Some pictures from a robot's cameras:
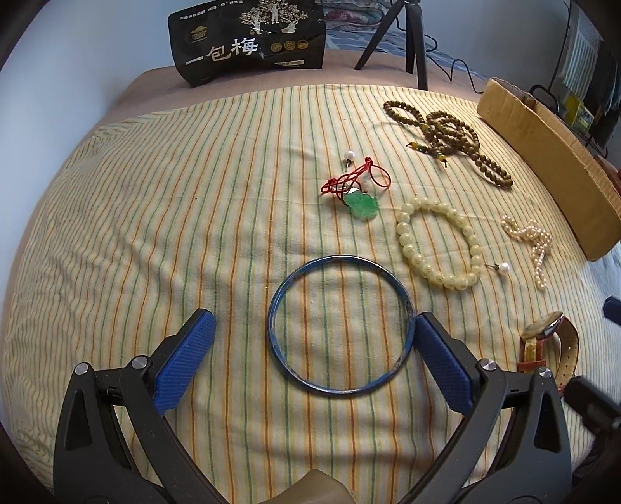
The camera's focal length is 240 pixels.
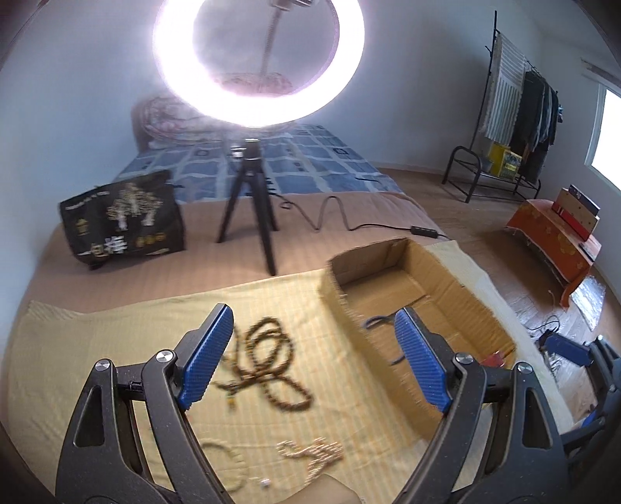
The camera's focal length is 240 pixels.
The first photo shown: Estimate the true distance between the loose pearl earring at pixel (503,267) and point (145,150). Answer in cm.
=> 31 centimeters
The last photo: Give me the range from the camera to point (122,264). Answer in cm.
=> 33 centimeters
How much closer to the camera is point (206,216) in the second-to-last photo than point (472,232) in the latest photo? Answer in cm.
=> 107 centimeters
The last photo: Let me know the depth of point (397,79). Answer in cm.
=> 136 centimeters
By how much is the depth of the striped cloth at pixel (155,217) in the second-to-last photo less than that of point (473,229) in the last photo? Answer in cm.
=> 111 centimeters
